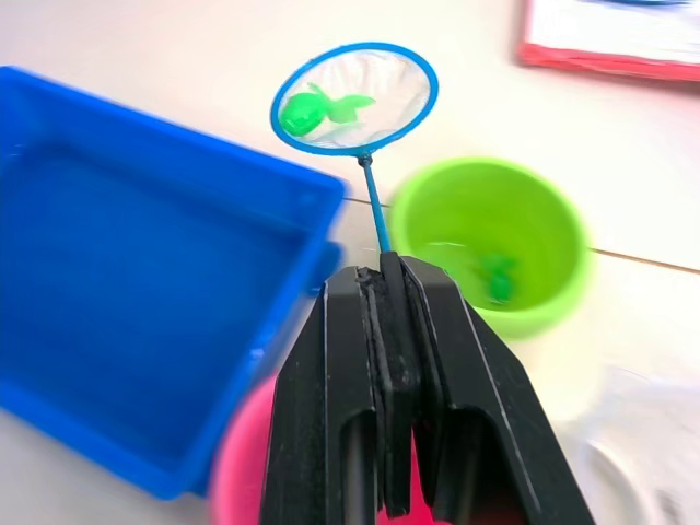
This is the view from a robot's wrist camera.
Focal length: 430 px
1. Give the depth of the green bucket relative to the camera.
28.4cm
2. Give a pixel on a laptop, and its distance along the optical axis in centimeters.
I don't see a laptop.
